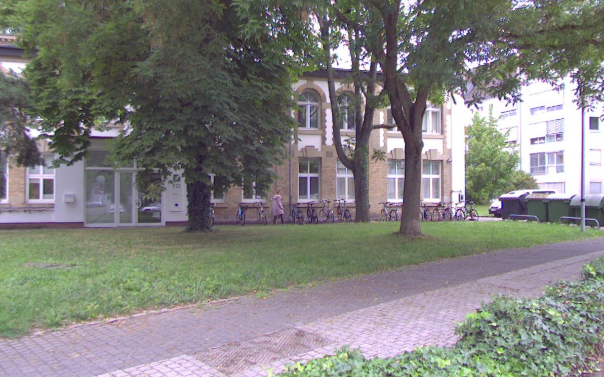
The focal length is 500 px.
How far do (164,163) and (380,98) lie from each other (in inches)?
196

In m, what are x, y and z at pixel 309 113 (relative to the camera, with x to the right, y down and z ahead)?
(0.37, -3.76, 26.13)

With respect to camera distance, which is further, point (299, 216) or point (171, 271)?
point (299, 216)

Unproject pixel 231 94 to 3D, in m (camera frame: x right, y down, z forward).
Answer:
(-1.77, -2.29, 12.62)

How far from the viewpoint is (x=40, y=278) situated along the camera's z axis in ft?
24.2

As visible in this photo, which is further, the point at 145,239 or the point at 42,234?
the point at 42,234

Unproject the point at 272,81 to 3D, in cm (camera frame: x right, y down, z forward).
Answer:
(-90, -309, 1507)

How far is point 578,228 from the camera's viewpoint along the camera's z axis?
55.3 feet

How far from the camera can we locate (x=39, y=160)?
18790mm

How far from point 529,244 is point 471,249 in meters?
2.20

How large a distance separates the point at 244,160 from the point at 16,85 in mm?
9038

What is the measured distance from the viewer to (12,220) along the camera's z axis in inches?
806

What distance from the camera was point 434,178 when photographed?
93.8 feet

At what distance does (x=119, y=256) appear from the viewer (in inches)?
410

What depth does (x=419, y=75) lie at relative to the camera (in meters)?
6.27

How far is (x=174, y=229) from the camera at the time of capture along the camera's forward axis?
1836 centimetres

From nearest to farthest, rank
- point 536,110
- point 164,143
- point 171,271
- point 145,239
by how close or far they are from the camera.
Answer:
point 171,271, point 164,143, point 145,239, point 536,110

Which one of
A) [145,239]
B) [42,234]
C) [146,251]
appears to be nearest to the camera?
[146,251]

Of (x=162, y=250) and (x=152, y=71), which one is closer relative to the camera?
(x=152, y=71)

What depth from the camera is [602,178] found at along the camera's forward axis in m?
48.8

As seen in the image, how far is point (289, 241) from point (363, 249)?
238 centimetres

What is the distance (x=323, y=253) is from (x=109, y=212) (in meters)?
15.8

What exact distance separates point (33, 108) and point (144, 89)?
7419 mm
